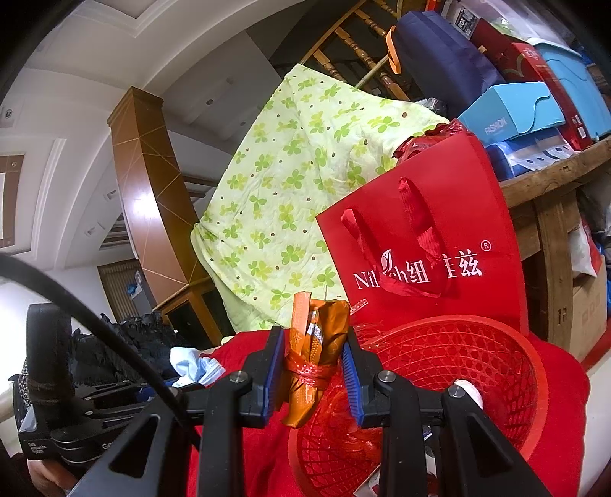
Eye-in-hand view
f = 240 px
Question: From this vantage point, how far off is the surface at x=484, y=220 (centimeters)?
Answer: 20.7 cm

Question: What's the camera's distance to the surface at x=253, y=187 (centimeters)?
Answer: 122.7 cm

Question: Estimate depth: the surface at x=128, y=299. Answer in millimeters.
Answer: 3575 mm

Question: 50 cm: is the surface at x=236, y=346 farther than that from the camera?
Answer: yes

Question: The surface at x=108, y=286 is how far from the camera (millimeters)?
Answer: 3250 mm

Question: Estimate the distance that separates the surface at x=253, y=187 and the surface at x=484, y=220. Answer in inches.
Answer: 47.6 in

